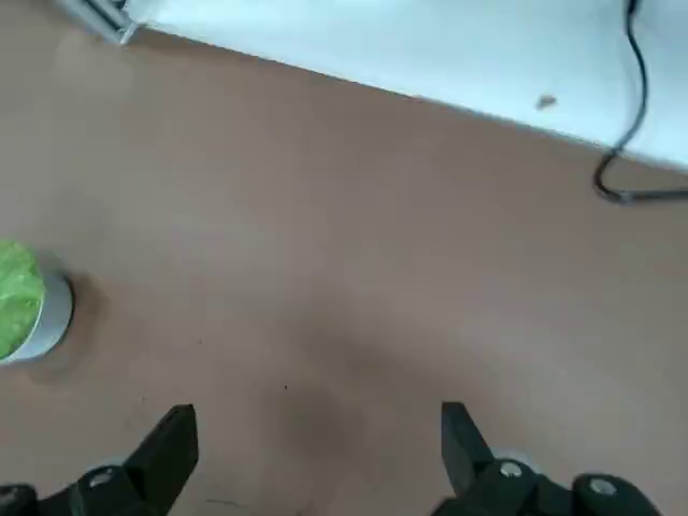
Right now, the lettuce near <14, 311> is 434 mm from the gripper tips.
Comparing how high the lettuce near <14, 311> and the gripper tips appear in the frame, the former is higher.
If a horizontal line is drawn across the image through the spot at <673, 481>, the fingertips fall above it.
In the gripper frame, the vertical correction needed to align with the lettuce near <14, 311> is 31 mm down.
